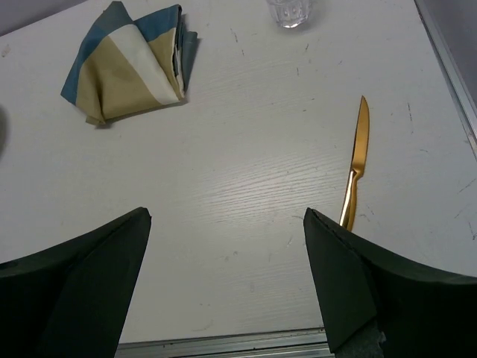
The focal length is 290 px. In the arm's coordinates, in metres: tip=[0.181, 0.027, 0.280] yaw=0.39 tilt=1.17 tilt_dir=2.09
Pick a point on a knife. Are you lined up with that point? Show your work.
Knife: at (360, 151)
Going straight down, the gripper lands at: (292, 245)
Error right in the picture ≈ 0.098 m
Error up in the picture ≈ 0.124 m
Picture right, in the arm's axes = (cos(yaw), sin(yaw)) = (cos(0.39), sin(0.39)) = (0.925, 0.380)
Picture up, in the arm's axes = (-sin(yaw), cos(yaw)) = (-0.380, 0.925)
Move = error right × picture right + error up × picture up = 0.098 × (0.925, 0.380) + 0.124 × (-0.380, 0.925) = (0.044, 0.152) m
New position = tip + move = (0.181, 0.027) + (0.044, 0.152) = (0.225, 0.179) m
Length of the move = √(0.044² + 0.152²) = 0.158 m
Lined up (within 0.02 m)? 0.158 ≥ 0.02, so no
